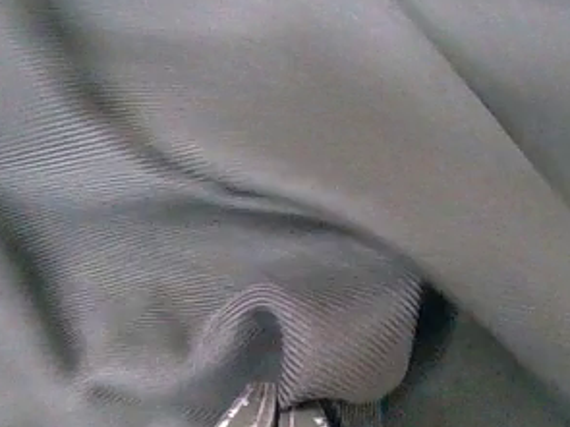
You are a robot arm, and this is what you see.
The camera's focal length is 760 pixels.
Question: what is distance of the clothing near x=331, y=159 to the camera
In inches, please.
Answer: 6.7 inches

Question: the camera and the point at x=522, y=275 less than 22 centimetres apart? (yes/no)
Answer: yes

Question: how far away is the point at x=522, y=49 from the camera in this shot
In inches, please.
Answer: 7.1 inches

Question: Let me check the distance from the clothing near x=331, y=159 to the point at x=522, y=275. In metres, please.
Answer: 0.050 metres

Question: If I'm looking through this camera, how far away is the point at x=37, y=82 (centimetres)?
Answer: 19.1 centimetres

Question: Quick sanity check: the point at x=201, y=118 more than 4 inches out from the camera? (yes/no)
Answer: yes

